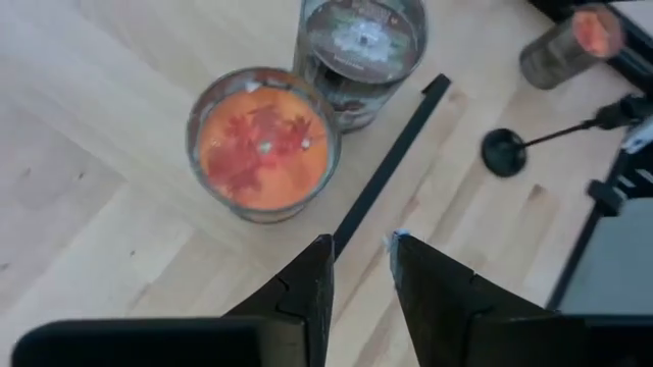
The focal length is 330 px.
Prompt: vertical offset of the lid seen at (263, 137) from the tool axis in the tool frame, in centimeters?
Response: up by 1.9 centimetres

Prompt: Along the approach direction, how far is the lid seen at (263, 137) past the fingertips?
[1] 8.4 centimetres
[2] 13.9 centimetres
Response: 1

Prompt: Left/right offset of the lid seen at (263, 137) with respect to the end effector?
[1] right by 4.6 centimetres
[2] left by 4.6 centimetres
Response: 2

